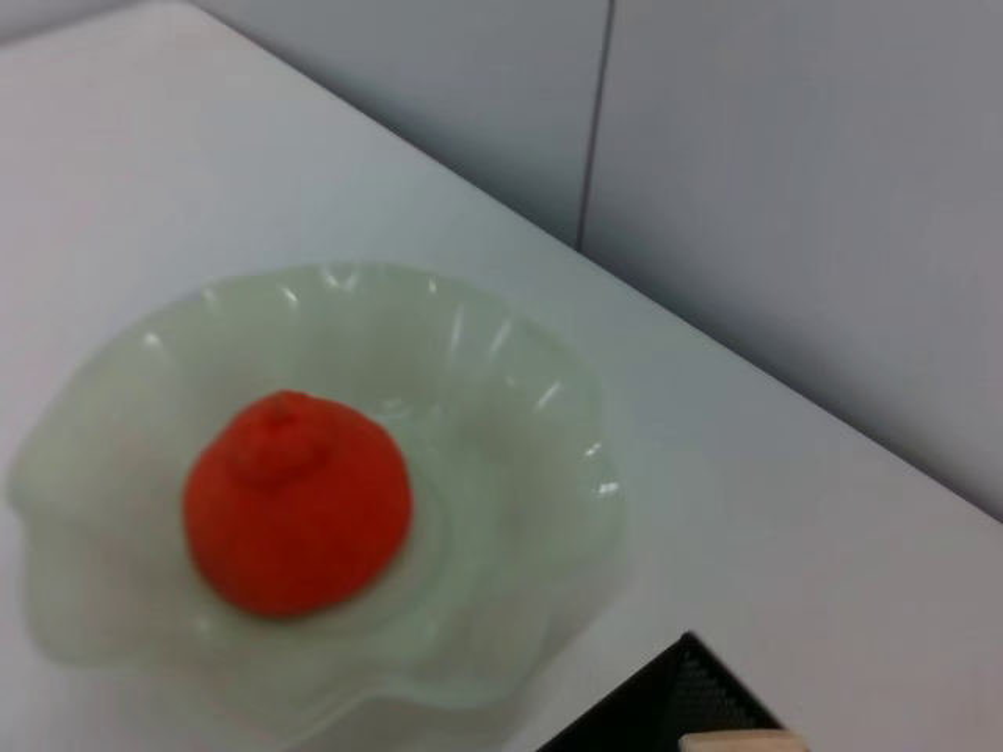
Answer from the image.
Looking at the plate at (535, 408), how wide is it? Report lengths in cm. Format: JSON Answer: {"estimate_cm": 23.3}
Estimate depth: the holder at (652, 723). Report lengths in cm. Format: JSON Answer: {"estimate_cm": 26.2}
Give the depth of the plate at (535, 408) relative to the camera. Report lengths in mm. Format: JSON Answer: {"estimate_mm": 434}
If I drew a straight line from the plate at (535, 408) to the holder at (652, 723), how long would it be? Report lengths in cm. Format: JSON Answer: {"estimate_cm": 19.2}
